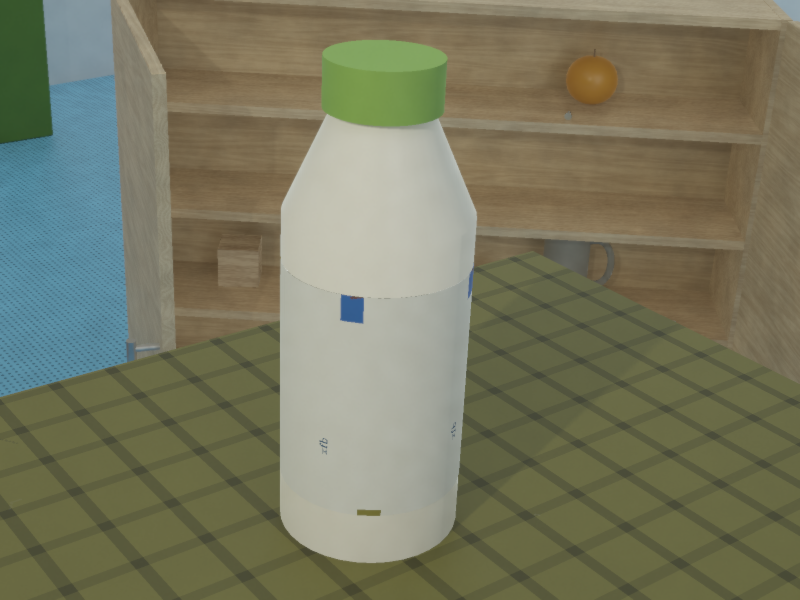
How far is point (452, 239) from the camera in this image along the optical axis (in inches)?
12.21

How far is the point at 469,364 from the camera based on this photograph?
1.461ft

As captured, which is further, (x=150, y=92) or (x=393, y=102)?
(x=150, y=92)

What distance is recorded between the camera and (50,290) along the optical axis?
2.52 meters

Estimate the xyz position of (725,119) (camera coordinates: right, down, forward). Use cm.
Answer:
(42.7, -23.7, 168.9)

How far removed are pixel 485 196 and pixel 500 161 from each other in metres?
0.06

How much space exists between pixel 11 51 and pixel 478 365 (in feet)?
9.93

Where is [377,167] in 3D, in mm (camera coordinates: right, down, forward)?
(-5, -31, 302)

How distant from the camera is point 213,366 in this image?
43.6 cm

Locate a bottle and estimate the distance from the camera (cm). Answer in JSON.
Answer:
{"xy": [375, 311], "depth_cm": 31.0}

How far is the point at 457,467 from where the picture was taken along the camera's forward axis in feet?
1.15

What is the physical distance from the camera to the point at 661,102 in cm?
174.9

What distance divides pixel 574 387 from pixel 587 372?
0.041 ft

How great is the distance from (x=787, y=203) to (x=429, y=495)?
1.32 meters

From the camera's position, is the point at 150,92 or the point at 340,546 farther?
the point at 150,92

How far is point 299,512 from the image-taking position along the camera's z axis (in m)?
0.34

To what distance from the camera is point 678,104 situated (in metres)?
1.74

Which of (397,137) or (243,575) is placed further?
(243,575)
